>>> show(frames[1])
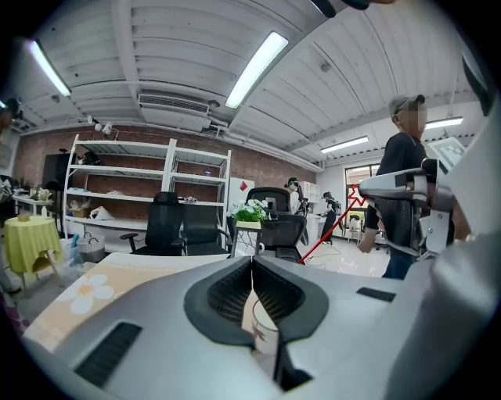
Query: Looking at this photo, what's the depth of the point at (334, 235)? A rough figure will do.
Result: 350 centimetres
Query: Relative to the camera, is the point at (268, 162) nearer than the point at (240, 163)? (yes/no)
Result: no
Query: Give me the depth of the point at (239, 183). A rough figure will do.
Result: 211 centimetres
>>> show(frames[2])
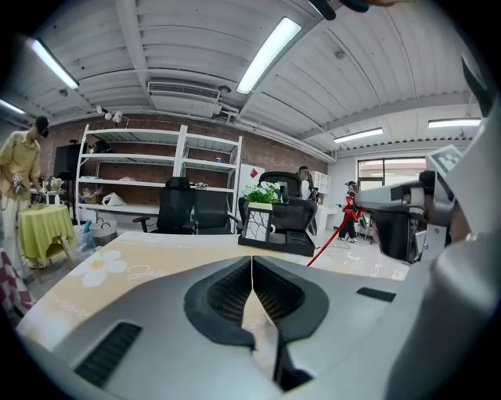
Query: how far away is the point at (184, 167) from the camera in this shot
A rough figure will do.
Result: 199 centimetres
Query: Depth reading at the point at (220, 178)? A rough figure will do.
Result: 240 centimetres
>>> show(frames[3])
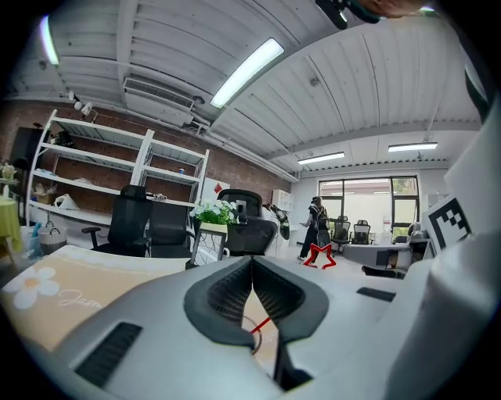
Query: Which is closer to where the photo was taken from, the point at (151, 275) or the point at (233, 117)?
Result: the point at (151, 275)
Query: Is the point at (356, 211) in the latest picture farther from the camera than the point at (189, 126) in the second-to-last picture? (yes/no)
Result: yes
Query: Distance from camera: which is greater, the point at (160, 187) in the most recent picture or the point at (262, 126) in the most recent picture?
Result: the point at (262, 126) in the most recent picture
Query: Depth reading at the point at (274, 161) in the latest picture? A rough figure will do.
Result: 385 centimetres
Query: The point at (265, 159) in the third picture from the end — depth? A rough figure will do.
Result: 312 centimetres
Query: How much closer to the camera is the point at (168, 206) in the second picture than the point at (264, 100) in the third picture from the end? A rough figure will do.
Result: 42 centimetres
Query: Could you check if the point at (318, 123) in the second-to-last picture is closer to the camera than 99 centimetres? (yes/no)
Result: no
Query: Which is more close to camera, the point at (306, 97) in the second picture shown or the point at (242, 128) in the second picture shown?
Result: the point at (306, 97) in the second picture shown
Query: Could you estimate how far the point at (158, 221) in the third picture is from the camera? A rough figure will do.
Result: 118 centimetres
